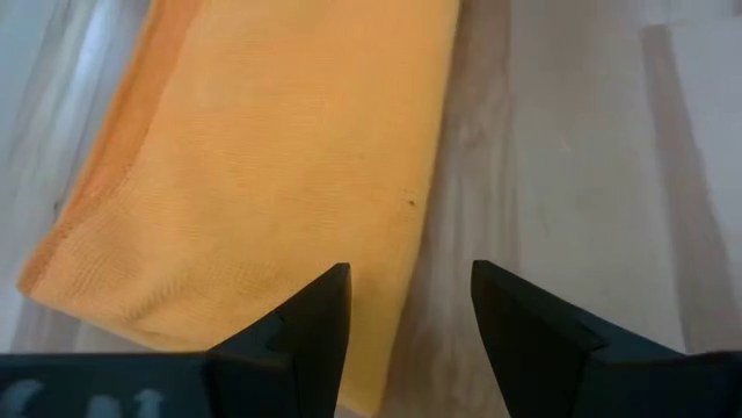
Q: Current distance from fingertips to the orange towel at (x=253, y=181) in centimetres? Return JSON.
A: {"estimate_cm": 7.9}
